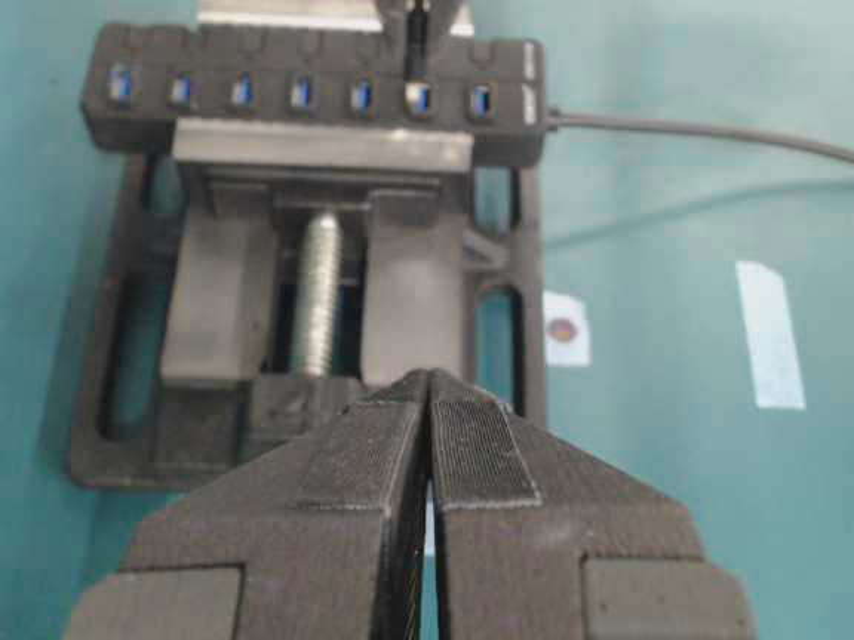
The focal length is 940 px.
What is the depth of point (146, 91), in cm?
30.8
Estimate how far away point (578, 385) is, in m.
0.332
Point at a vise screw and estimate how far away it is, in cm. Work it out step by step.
Location: (313, 297)
Endpoints: (296, 290), (338, 295)
Apparent size = sqrt((338 - 296)^2 + (295 - 290)^2) = 42 px
Actual size ≈ 1.3 cm
Distance from the camera = focal length * actual size / apparent size = 940 * 1.3 / 42 = 29.1 cm
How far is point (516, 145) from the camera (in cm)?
31.6
